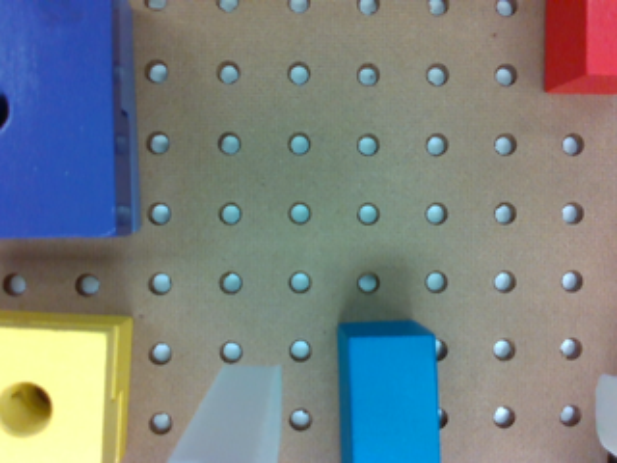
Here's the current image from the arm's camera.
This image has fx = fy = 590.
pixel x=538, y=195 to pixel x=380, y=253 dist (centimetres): 6.2
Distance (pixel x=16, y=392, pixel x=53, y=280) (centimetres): 3.9
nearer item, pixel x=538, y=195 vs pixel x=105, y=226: pixel x=105, y=226
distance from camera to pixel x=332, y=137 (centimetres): 21.6
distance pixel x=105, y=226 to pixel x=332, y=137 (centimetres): 8.5
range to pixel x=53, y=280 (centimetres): 21.2
